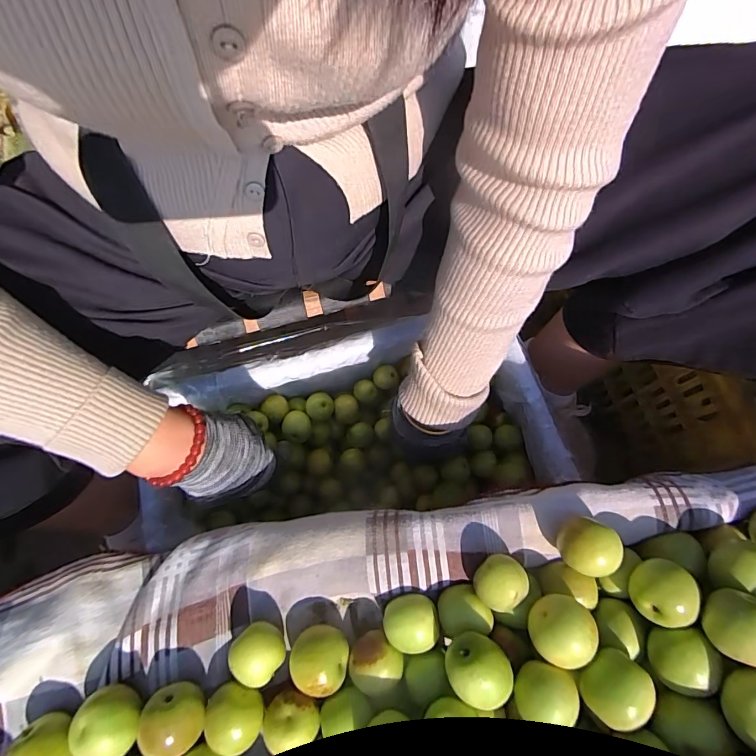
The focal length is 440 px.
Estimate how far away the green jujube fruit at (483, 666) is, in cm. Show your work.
Opposite edges: (479, 633), (479, 710)
Actual span ~ 4.1 cm
Span in the image = 710 - 633 = 77 px
Distance = focal length * actual span / span in the image = 440 * 4.1 / 77 = 23.4 cm
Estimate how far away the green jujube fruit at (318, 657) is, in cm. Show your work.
Opposite edges: (318, 624), (318, 699)
Actual span ~ 4.5 cm
Span in the image = 699 - 624 = 75 px
Distance = focal length * actual span / span in the image = 440 * 4.5 / 75 = 26.4 cm
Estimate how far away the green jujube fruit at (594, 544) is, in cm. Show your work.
Opposite edges: (556, 547), (624, 547)
Actual span ~ 3.9 cm
Span in the image = 624 - 556 = 68 px
Distance = focal length * actual span / span in the image = 440 * 3.9 / 68 = 25.2 cm
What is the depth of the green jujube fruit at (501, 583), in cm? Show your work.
Opposite edges: (480, 564), (521, 602)
Actual span ~ 3.2 cm
Span in the image = sqrt((521 - 480)**2 + (602 - 564)**2) = 56 px
Distance = focal length * actual span / span in the image = 440 * 3.2 / 56 = 25.1 cm
